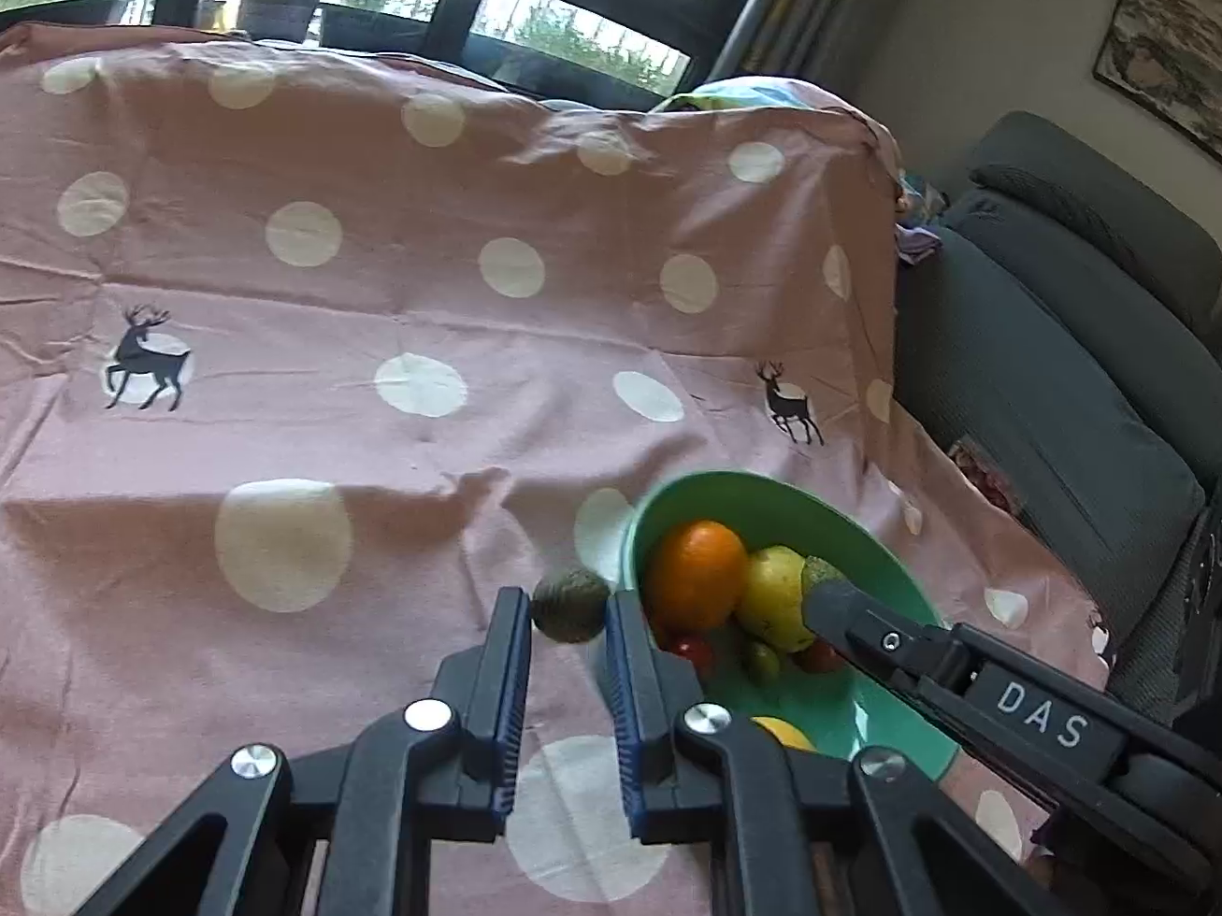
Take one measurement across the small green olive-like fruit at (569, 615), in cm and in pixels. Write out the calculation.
True size ≈ 1.7 cm
Edge pixels: (567, 643), (573, 572)
Apparent size = √((573 - 567)² + (643 - 572)²) = 71 px
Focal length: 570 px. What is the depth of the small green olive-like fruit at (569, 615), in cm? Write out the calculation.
Distance = focal length · true size / apparent size = 570 · 1.7 / 71 = 13.6 cm
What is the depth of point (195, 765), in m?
0.165
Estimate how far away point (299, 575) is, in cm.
23.9
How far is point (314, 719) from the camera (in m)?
0.202
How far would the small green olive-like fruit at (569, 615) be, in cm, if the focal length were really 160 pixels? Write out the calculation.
Distance = focal length · true size / apparent size = 160 · 1.7 / 71 = 3.8 cm
